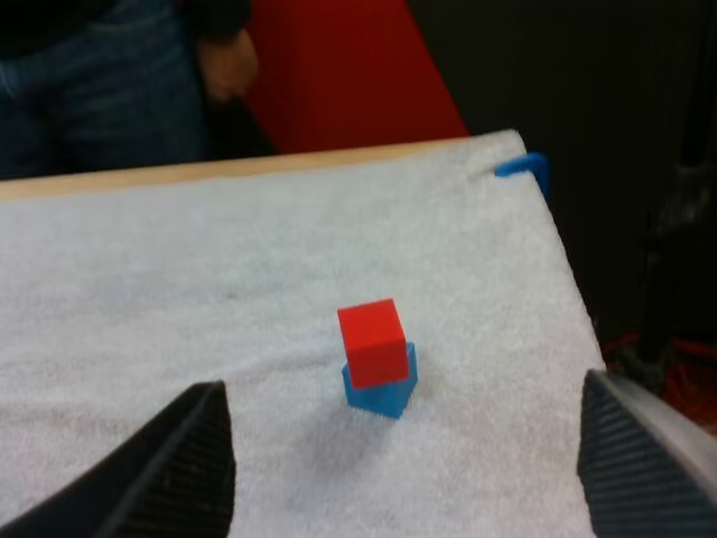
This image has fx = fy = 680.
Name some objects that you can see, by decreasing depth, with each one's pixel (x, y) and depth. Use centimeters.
blue plastic clamp: [537, 164], 71.0 cm
white cloth: [112, 305], 60.9 cm
blue cube: [390, 399], 47.3 cm
red cube: [373, 335], 44.1 cm

